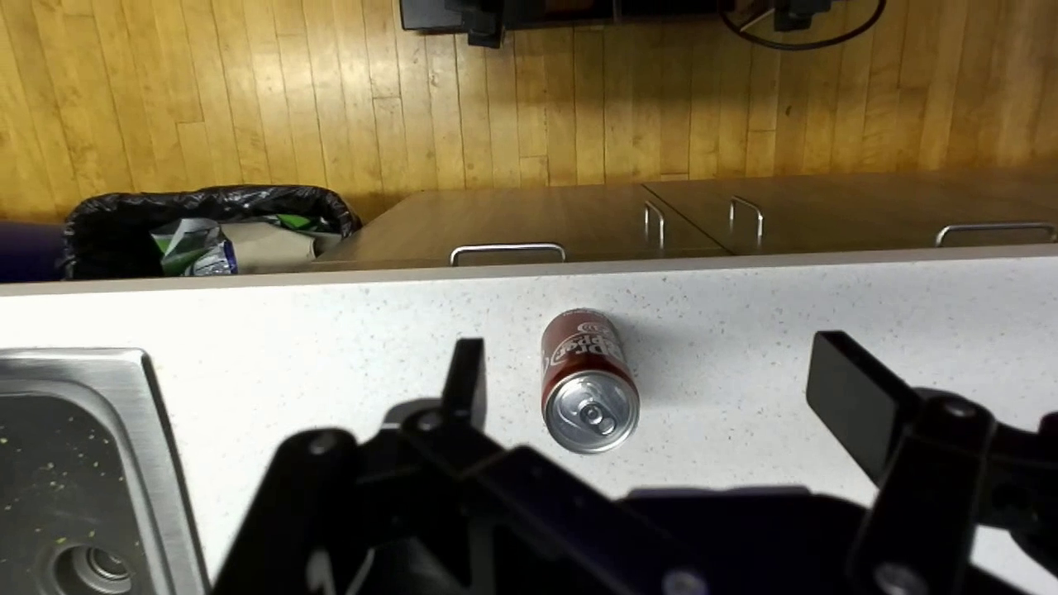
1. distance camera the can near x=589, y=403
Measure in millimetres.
334 millimetres.
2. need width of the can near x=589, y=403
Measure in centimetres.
5.1 centimetres.
